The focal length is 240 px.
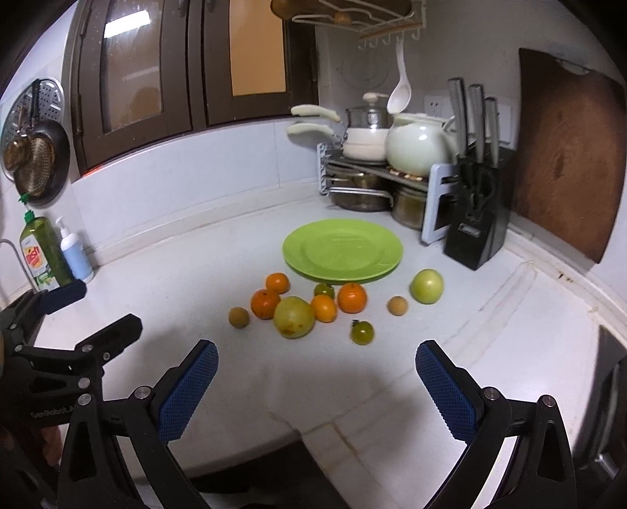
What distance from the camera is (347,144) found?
0.553 meters

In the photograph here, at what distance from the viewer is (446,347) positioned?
0.258m

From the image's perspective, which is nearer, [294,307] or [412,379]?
[412,379]

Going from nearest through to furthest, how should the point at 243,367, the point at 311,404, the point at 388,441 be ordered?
the point at 388,441 → the point at 311,404 → the point at 243,367

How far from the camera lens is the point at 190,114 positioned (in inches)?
19.20

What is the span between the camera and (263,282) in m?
0.386

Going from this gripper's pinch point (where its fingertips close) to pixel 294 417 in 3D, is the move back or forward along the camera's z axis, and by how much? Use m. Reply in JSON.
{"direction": "forward", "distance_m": 0.074}

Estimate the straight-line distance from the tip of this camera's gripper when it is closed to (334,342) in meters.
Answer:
0.161

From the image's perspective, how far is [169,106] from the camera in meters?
0.440

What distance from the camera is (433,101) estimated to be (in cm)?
46.5

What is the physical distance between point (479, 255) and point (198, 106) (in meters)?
0.747

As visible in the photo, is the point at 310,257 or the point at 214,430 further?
the point at 310,257

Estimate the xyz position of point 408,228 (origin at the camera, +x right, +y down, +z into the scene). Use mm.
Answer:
(209, -93, 525)

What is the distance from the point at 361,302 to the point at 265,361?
0.459 feet

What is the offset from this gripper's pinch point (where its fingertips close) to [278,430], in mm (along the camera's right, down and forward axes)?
(-38, 117, 62)

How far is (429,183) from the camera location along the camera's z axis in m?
0.377

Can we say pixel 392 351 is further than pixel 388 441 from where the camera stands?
Yes

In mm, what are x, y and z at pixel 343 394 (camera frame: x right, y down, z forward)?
(27, 129, 223)

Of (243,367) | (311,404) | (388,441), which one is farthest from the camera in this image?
(243,367)

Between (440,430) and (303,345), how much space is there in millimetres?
184

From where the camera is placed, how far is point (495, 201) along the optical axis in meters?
0.300

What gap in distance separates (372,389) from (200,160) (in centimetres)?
61.1

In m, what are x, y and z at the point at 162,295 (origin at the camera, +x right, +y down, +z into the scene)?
(-0.274, 0.046, 0.363)

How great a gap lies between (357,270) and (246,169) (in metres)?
0.429

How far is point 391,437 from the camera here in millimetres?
178

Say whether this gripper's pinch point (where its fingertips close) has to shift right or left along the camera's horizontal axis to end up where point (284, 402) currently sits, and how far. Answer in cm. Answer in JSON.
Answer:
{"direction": "left", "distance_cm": 3.5}

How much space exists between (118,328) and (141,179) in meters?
0.542
